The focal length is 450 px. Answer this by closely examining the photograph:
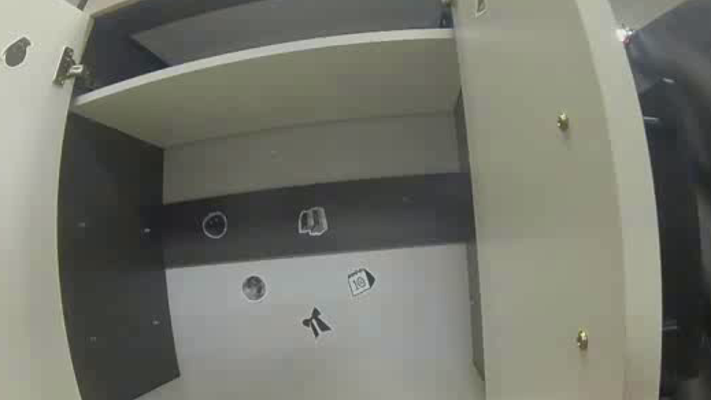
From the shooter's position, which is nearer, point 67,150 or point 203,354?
point 67,150

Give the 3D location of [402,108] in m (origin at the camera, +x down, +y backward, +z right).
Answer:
(-0.167, -0.685, 0.069)

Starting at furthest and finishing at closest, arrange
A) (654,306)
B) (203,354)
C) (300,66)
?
(203,354), (300,66), (654,306)

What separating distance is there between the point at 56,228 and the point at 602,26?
0.54m

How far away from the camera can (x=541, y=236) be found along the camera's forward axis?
0.19m

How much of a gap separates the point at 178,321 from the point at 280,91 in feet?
1.46

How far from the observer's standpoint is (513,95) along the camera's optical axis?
0.23 m

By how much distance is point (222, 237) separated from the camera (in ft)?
2.29

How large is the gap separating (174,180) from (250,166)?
0.14m

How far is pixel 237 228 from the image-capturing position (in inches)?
27.52

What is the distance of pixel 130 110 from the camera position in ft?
1.80

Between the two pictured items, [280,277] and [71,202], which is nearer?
[71,202]

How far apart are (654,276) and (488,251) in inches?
8.61

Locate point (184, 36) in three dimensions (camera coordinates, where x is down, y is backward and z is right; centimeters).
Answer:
(-33.6, -67.5, -30.2)

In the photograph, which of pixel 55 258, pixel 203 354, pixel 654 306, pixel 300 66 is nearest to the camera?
pixel 654 306

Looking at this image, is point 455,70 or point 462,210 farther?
point 462,210

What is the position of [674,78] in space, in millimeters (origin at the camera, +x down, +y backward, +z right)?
(-447, -946, 844)

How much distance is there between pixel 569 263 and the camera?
0.15m

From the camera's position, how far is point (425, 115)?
716 millimetres

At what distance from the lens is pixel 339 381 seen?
570 millimetres

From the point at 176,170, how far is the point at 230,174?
11.1 cm

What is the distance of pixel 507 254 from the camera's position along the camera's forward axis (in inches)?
10.29

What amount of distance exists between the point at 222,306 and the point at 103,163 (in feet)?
1.05
